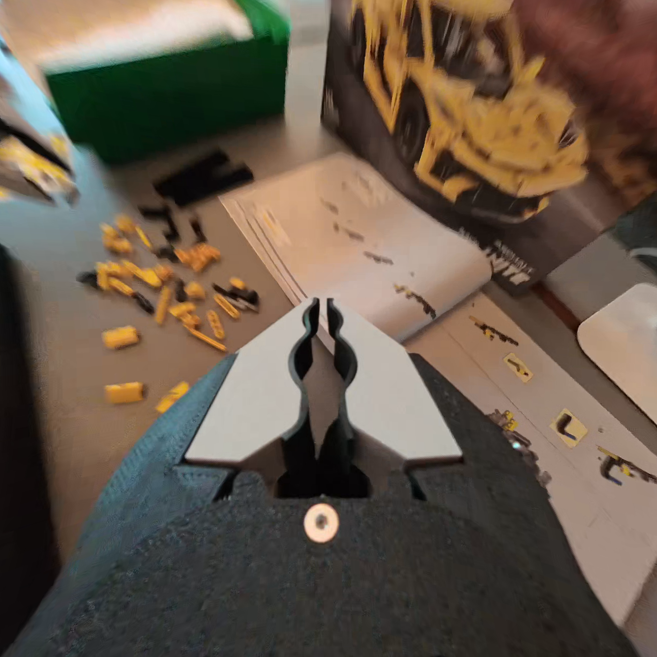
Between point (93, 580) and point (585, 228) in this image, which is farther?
point (585, 228)

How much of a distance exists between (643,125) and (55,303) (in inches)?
19.59

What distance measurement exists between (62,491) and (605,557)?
41.9 cm

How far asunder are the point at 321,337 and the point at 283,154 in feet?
0.960

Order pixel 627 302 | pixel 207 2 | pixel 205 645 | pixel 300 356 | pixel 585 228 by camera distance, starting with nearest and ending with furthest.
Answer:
pixel 205 645, pixel 300 356, pixel 585 228, pixel 627 302, pixel 207 2

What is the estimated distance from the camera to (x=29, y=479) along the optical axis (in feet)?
0.653

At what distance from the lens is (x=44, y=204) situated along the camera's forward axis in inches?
12.62

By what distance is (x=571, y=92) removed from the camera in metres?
0.210

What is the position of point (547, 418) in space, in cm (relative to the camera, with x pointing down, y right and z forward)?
(8.5, 20.8, 26.7)

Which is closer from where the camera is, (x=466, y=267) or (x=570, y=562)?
(x=570, y=562)

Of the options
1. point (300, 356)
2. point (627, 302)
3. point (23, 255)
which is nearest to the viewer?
point (300, 356)

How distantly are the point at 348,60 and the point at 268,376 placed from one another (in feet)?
1.409

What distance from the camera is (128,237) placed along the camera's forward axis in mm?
314

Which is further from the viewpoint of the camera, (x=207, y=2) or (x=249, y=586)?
(x=207, y=2)

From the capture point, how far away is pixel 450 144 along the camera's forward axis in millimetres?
297

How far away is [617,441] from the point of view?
0.866 feet

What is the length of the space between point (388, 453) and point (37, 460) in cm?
28.2

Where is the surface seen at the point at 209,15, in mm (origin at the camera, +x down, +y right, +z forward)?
(-400, -152, 360)

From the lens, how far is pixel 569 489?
0.790 ft

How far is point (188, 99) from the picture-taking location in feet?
1.139

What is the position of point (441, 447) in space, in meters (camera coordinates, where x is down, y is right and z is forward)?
(0.028, 0.027, 0.066)

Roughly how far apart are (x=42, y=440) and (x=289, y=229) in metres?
0.300

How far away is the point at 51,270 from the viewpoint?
0.939 feet
